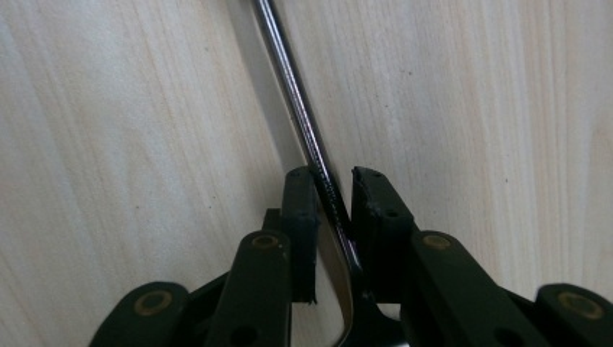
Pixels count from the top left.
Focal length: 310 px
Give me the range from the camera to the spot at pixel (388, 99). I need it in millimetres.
About 113 mm.
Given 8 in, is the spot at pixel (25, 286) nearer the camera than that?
Yes.
